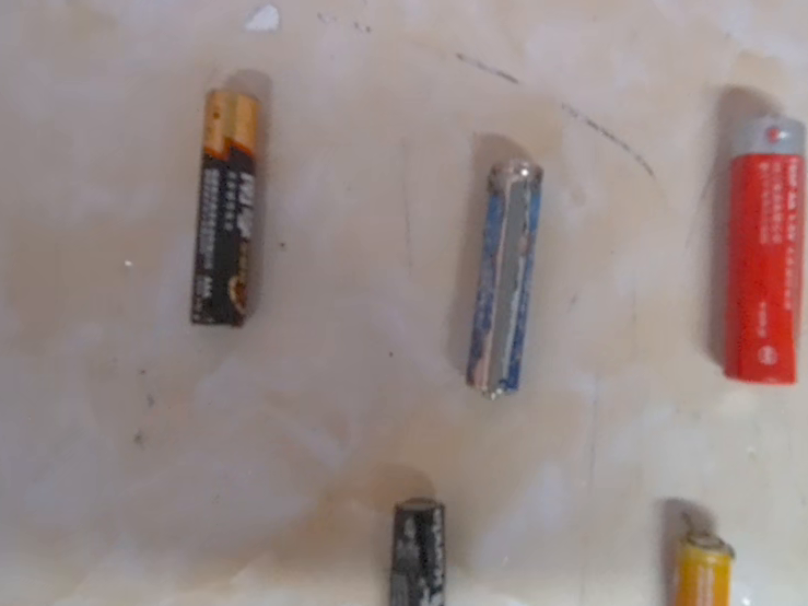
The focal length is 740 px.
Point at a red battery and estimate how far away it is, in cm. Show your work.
Pixel: (762, 321)
Edges: (762, 382), (768, 117)
Size in the image = sqrt((768 - 762)^2 + (382 - 117)^2) = 265 px
Physical size ≈ 4.7 cm
Depth = focal length * physical size / size in the image = 740 * 4.7 / 265 = 13.1 cm
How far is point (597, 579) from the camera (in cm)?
14.5
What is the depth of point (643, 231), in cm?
15.1
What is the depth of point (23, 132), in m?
0.150
